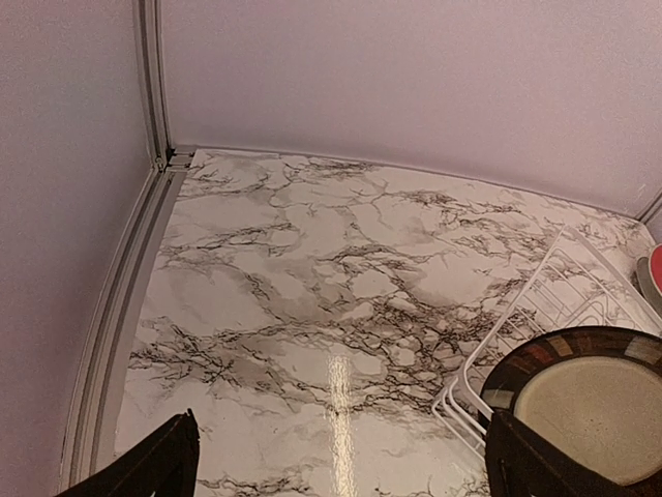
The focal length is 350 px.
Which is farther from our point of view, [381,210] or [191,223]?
[381,210]

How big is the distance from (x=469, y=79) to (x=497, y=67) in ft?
0.168

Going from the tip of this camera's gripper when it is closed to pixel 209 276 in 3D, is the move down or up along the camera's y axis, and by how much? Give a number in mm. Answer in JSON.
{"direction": "up", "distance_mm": 28}

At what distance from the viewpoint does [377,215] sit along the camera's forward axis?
1.626 feet

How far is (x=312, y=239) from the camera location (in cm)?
44.6

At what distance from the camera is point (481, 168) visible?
24.16 inches

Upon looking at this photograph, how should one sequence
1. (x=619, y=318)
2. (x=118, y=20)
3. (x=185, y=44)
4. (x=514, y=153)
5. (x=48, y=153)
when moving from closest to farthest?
(x=48, y=153), (x=118, y=20), (x=185, y=44), (x=619, y=318), (x=514, y=153)

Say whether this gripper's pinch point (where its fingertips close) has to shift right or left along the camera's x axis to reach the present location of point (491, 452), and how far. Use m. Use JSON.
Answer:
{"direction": "right", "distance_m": 0.045}

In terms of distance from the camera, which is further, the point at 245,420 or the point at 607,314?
the point at 607,314

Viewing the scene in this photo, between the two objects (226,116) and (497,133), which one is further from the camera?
(497,133)

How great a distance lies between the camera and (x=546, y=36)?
403mm

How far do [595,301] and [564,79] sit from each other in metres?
0.383

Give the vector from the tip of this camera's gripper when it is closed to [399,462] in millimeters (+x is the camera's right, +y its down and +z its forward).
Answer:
(59, 145, 199)

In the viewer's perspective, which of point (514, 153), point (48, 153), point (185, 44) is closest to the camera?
point (48, 153)

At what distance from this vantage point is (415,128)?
1.798ft

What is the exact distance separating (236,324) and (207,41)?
1.275 ft

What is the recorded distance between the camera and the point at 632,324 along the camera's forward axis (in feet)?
1.526

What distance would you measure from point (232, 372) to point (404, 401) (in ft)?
0.580

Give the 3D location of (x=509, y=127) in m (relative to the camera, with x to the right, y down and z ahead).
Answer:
(0.306, -0.227, 0.542)

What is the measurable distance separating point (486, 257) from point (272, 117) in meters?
0.395

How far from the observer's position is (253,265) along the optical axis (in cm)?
40.5

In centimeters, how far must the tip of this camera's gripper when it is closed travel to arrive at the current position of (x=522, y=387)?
23.0

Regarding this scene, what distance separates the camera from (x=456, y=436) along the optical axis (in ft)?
1.032

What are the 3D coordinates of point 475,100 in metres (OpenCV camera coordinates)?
(0.226, -0.253, 0.505)

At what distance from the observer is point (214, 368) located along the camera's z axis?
320 millimetres

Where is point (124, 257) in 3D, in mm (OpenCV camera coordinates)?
(-283, 2, 405)

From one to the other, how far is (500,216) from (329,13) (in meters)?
0.424
